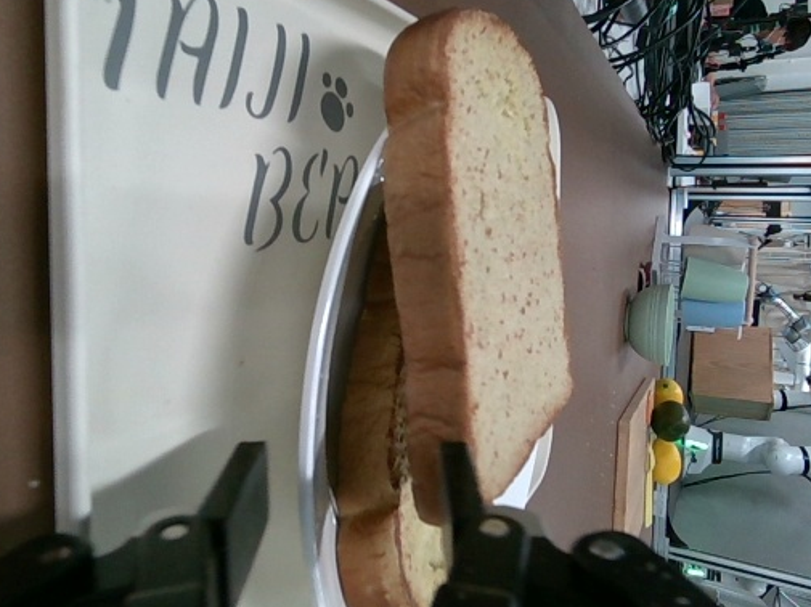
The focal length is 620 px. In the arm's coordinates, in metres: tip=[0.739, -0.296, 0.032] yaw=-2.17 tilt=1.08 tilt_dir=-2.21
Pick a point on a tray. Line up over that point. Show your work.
Tray: at (164, 299)
Spot straight below the gripper: (323, 467)
Gap right in the picture ≈ -0.025 m
Gap up in the picture ≈ 0.049 m
Picture right, in the arm's axes = (cos(yaw), sin(yaw)) = (cos(-2.17), sin(-2.17)) = (-0.564, -0.826)
Picture up, in the arm's axes = (-sin(yaw), cos(yaw)) = (0.826, -0.564)
Move = gap right × picture right + gap up × picture up = -0.025 × (-0.564, -0.826) + 0.049 × (0.826, -0.564) = (0.055, -0.007) m
New position = tip + move = (0.739, -0.296) + (0.055, -0.007) = (0.794, -0.303) m
Distance to move = √(0.055² + (-0.007)²) = 0.055 m
Lined up before moving (within 0.02 m)? 0.055 ≥ 0.02, so no
